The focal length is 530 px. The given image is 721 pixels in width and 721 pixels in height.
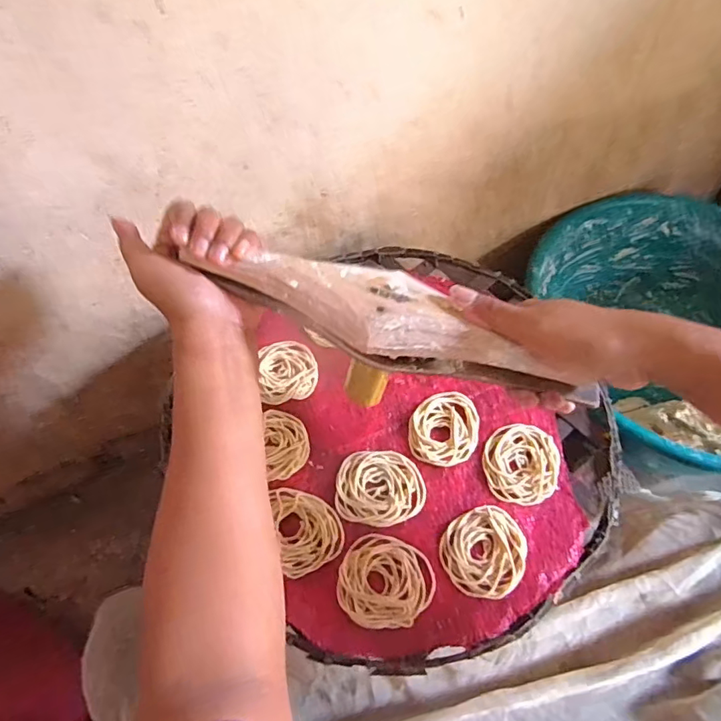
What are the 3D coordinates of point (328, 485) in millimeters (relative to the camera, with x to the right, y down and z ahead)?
(-29, 112, 470)

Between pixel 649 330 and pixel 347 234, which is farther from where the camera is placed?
pixel 347 234

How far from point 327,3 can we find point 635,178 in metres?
0.618

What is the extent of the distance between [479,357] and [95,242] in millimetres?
354

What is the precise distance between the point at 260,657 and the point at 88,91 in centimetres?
39.7

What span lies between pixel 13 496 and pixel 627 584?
72.2 centimetres

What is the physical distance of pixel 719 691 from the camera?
1.427 ft

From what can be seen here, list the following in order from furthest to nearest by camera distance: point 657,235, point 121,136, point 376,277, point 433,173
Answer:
point 657,235, point 433,173, point 121,136, point 376,277

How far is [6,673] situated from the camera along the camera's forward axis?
2.020 feet

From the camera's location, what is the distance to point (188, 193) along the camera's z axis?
475 millimetres

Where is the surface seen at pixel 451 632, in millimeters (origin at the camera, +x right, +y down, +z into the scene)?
(70, 208, 402)

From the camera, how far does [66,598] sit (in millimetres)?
689

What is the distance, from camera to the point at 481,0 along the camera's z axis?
1.572 ft

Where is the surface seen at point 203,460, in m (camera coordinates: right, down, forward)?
(-0.100, 0.064, 0.338)

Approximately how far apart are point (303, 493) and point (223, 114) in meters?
0.327

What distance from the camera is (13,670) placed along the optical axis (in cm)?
62.0

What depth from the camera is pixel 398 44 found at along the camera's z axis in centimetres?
46.7

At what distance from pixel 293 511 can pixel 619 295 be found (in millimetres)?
748

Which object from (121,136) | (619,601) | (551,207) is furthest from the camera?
(551,207)

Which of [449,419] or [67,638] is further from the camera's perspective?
[67,638]

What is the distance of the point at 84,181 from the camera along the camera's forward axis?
430mm

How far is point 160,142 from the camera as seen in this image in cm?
43.3

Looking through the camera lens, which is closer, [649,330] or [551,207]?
[649,330]
